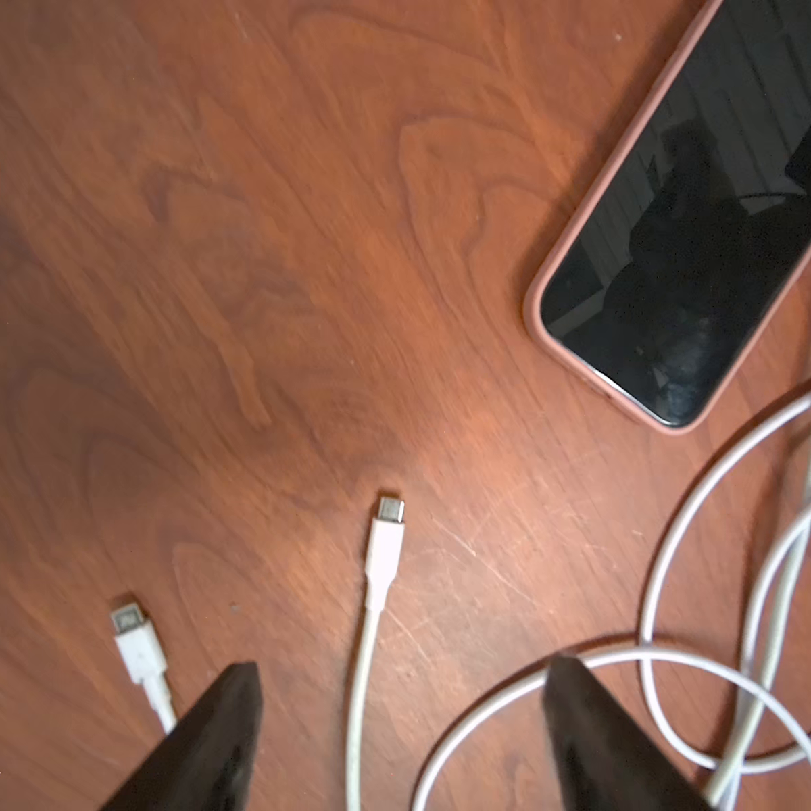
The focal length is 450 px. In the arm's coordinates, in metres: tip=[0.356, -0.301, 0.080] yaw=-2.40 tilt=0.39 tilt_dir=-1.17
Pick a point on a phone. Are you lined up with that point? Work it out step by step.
Phone: at (730, 210)
Where the gripper would land: (385, 557)
Offset right in the image ~ 0.121 m
Offset up in the image ~ 0.109 m
Image right, in the arm's axes = (cos(yaw), sin(yaw)) = (cos(-2.40), sin(-2.40)) = (-0.737, -0.675)
Image up, in the arm's axes = (-sin(yaw), cos(yaw)) = (0.675, -0.737)
Move = offset right * image right + offset up * image up = 0.121 * (-0.737, -0.675) + 0.109 * (0.675, -0.737) = (-0.016, -0.162) m
New position = tip + move = (0.356, -0.301) + (-0.016, -0.162) = (0.340, -0.463) m
Length of the move = sqrt((-0.016)**2 + (-0.162)**2) = 0.163 m
Lined up (within 0.02 m)? 0.163 >= 0.02, so no
